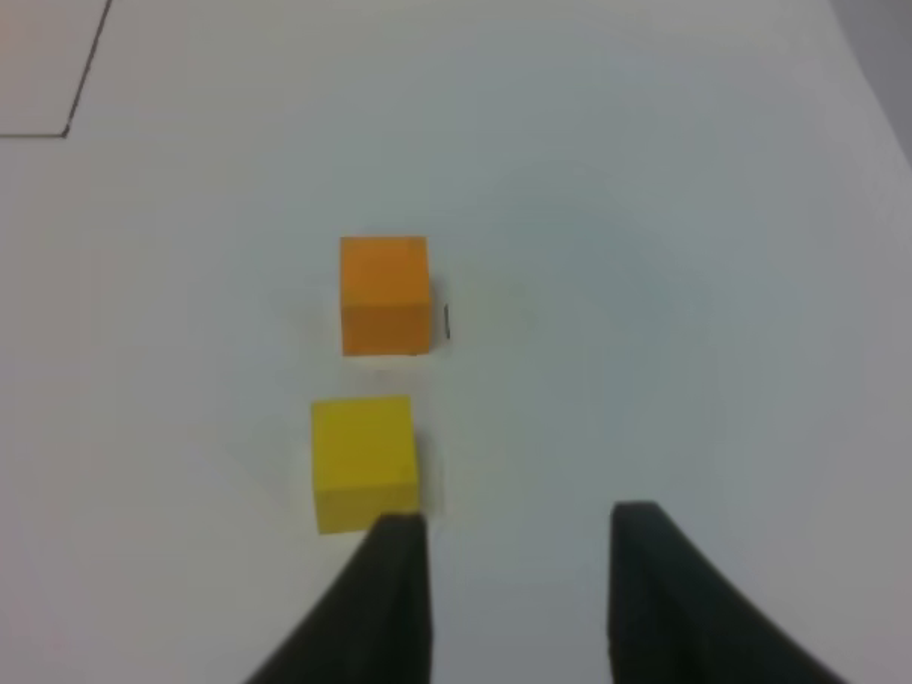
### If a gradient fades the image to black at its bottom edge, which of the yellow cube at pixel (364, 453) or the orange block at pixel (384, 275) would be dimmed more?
The yellow cube.

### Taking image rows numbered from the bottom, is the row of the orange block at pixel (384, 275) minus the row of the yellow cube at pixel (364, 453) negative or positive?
Positive.

